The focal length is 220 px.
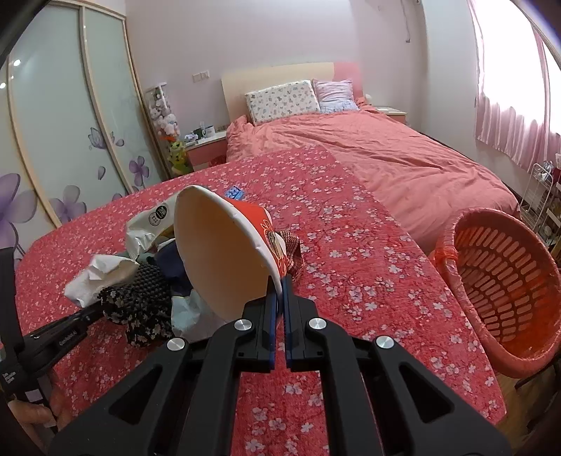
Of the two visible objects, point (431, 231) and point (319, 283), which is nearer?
point (319, 283)

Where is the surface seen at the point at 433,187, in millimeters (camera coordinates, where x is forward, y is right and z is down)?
(708, 617, -167)

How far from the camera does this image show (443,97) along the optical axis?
1789 millimetres

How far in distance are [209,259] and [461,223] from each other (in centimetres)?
33.4

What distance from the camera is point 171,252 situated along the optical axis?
0.585 feet

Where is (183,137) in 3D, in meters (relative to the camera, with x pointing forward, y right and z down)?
(2.017, -1.047, -0.974)

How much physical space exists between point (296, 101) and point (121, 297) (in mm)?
2106

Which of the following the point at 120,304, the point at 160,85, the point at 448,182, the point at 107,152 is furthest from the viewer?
the point at 160,85

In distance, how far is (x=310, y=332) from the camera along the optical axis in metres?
0.074

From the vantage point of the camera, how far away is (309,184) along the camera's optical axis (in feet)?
1.126

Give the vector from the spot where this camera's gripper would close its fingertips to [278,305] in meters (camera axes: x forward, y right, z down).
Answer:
(-0.031, -0.002, 0.000)

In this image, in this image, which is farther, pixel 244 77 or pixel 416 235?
pixel 244 77

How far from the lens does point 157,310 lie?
0.154 metres

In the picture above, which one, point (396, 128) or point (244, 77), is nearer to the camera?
point (396, 128)

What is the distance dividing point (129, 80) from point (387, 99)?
116.87 inches

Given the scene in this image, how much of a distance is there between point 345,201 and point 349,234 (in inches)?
2.69

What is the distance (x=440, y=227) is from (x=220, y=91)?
2207 mm

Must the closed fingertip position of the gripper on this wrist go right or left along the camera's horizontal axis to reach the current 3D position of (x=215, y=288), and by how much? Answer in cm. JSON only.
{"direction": "left", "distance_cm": 4.7}

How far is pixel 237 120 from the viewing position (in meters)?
1.810

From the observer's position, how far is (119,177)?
1.319m

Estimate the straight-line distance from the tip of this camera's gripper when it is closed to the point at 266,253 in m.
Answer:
0.037

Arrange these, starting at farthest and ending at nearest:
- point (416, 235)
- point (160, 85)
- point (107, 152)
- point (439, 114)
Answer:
point (439, 114) → point (160, 85) → point (107, 152) → point (416, 235)

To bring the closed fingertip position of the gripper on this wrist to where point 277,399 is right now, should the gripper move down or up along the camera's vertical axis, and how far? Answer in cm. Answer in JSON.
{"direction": "down", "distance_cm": 8.9}

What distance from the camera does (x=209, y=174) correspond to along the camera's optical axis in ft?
1.455

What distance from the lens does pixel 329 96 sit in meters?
1.853

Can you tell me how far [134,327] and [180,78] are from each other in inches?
93.84

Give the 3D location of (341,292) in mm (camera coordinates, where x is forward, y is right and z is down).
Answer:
(188, 55, 59)
